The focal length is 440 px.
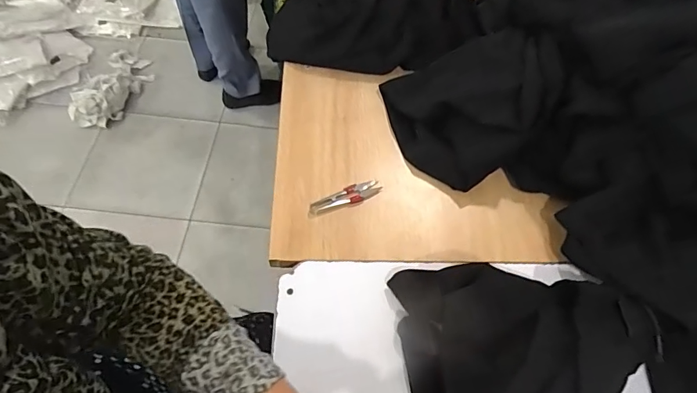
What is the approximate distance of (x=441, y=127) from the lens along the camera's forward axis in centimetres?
63.0

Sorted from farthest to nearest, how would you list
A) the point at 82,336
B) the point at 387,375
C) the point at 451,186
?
the point at 451,186 → the point at 387,375 → the point at 82,336

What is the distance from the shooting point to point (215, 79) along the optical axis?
1589 mm

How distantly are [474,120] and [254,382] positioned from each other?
0.442 m

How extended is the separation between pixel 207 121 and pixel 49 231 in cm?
136.1

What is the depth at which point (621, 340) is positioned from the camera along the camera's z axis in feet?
1.459

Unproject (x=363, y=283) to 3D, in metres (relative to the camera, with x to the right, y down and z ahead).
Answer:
(0.019, 0.106, 0.542)

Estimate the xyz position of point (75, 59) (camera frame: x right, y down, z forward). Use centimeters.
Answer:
(-98.1, -49.1, 159.3)

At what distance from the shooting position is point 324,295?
536 millimetres

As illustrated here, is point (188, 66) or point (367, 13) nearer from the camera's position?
point (367, 13)

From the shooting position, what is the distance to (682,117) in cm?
49.1

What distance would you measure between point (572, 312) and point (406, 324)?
177 millimetres

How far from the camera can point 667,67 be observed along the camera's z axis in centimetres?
48.6

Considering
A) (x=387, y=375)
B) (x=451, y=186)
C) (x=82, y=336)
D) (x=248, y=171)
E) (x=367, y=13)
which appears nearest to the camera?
(x=82, y=336)

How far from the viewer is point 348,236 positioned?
1.896 ft

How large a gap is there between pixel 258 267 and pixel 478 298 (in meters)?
0.901

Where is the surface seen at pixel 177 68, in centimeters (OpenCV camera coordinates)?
(-63.2, -47.1, 164.0)

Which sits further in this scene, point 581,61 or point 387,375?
point 581,61

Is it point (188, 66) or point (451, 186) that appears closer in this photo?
point (451, 186)

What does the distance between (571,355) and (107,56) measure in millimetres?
1772

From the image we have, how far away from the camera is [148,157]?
4.867 feet

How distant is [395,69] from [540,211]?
1.024ft

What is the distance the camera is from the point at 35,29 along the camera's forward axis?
1562 millimetres
